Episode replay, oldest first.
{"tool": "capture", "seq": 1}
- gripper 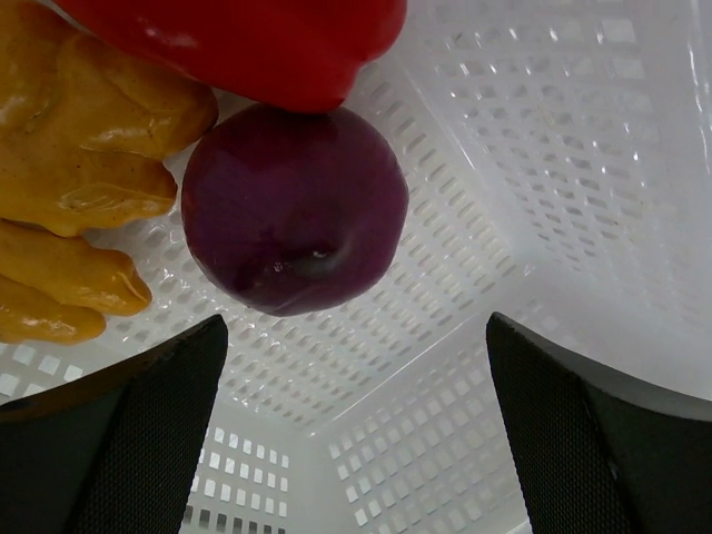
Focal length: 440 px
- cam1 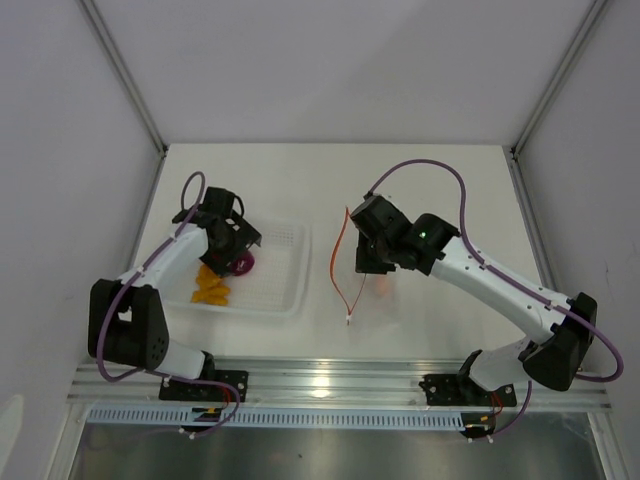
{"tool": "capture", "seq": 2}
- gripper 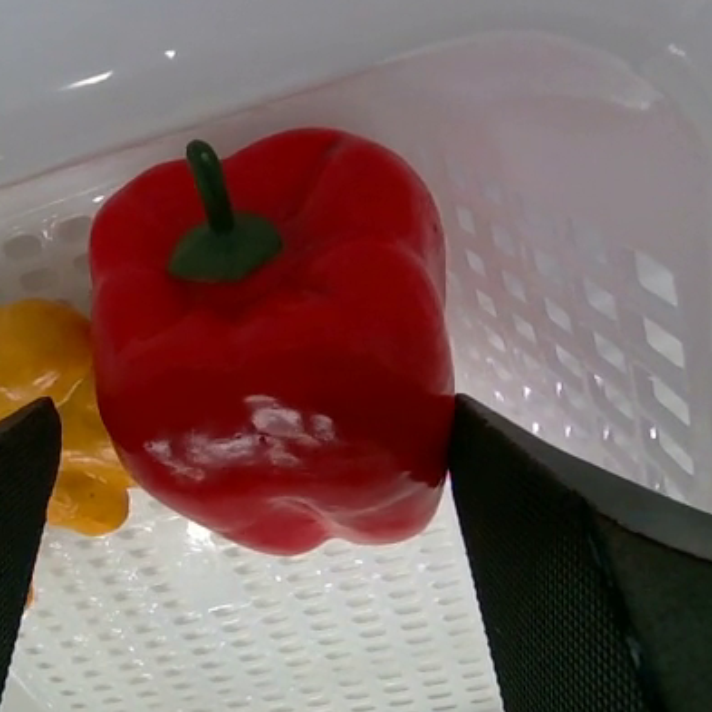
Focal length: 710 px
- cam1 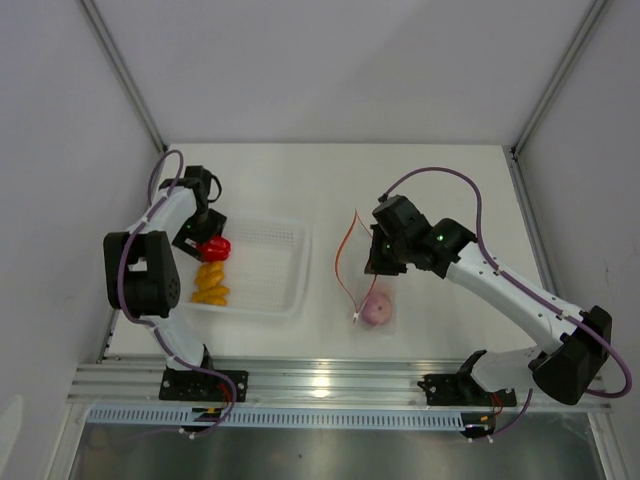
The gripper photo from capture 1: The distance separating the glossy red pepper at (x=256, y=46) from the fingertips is 8.8 cm.
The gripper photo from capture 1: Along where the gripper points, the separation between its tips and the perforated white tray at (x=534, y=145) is 6.0 cm.
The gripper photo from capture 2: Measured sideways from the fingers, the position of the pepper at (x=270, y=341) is 0.4 cm to the right.
